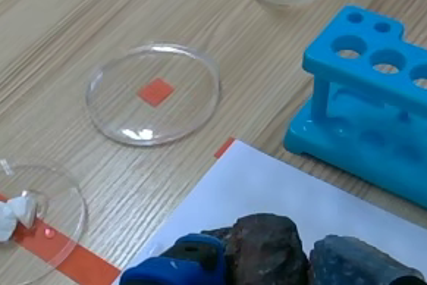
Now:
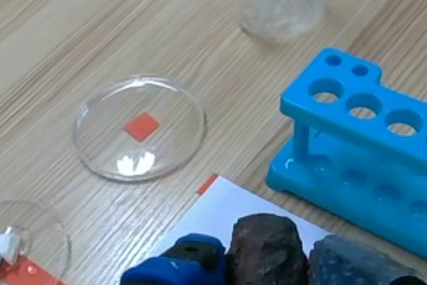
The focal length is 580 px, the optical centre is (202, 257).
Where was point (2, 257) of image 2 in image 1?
[18, 220]
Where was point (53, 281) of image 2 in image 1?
[71, 244]
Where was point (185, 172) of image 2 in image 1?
[202, 136]
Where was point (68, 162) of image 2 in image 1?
[82, 127]
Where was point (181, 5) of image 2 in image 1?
out of view
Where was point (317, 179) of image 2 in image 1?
[336, 140]
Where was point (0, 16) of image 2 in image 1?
out of view
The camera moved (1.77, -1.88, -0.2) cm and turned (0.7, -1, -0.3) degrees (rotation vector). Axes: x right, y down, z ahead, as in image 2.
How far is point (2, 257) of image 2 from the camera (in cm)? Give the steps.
In image 1: (18, 220)
Lens distortion: small
With the camera's turn undone = (18, 220) rotated by (-0.7, 1, 0.3) degrees = (29, 226)
Disparity in y = 226 − 257 = -31 px
Pixels from centre = 226 − 257 = -31 px
Depth = (focal length × move down − pixels from centre × move ahead) ÷ disparity = (580 × (-1.88) − (-31) × (-0.2)) ÷ (-31) = (-1090.4 − 6.2) ÷ (-31) = -1096.6 ÷ (-31) = 35.4 cm
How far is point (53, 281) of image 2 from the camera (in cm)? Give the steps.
In image 1: (71, 244)
Lens distortion: small
With the camera's turn undone = (71, 244) rotated by (-0.7, 1, 0.3) degrees = (82, 250)
Disparity in y = 250 − 281 = -31 px
Pixels from centre = 250 − 257 = -7 px
Depth = (focal length × move down − pixels from centre × move ahead) ÷ disparity = (580 × (-1.88) − (-7) × (-0.2)) ÷ (-31) = (-1090.4 − 1.4) ÷ (-31) = -1091.8 ÷ (-31) = 35.2 cm
